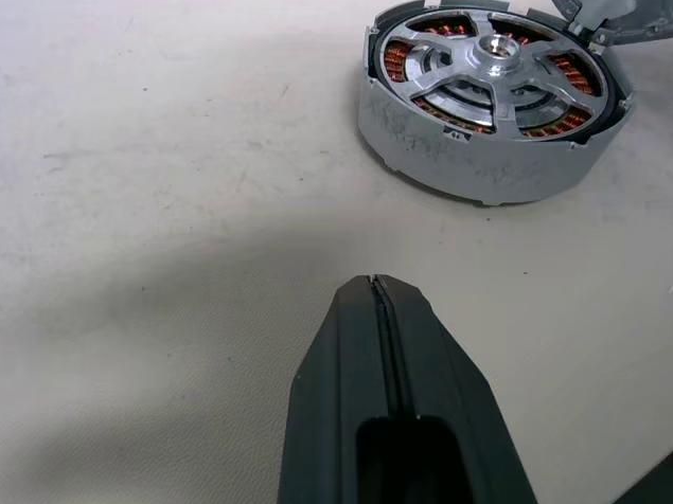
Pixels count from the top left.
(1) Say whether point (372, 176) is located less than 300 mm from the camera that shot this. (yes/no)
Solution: Yes.
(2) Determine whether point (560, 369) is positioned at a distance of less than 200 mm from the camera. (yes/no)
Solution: Yes.
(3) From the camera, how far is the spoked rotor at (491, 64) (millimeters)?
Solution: Approx. 141 mm.
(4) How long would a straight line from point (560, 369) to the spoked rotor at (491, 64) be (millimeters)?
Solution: Approx. 101 mm.
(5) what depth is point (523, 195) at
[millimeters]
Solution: Approx. 135 mm.
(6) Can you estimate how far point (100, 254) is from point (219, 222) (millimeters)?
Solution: Approx. 35 mm.
